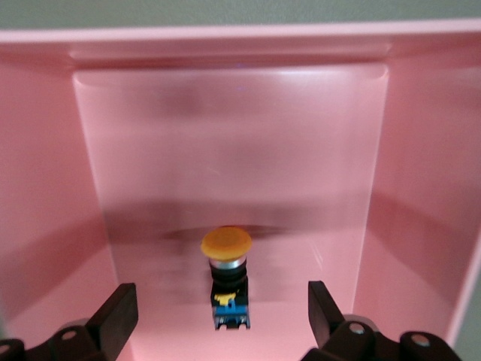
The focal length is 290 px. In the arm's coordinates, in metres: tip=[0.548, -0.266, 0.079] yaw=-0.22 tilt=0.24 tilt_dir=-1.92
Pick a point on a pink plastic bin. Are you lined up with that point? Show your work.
Pink plastic bin: at (328, 139)
Spot straight below the gripper: (231, 219)
Error right in the image ≈ 0.073 m
Error up in the image ≈ 0.068 m
Image right, in the arm's axes = (cos(yaw), sin(yaw)) = (cos(-0.22), sin(-0.22)) = (0.976, -0.218)
Image up, in the arm's axes = (-sin(yaw), cos(yaw)) = (0.218, 0.976)
Move = error right * image right + error up * image up = 0.073 * (0.976, -0.218) + 0.068 * (0.218, 0.976) = (0.086, 0.050) m
Goal = tip + move = (0.548, -0.266) + (0.086, 0.050) = (0.634, -0.216) m
Distance to move = sqrt(0.086^2 + 0.050^2) = 0.099 m
Lined up (within 0.02 m)? 0.099 >= 0.02, so no
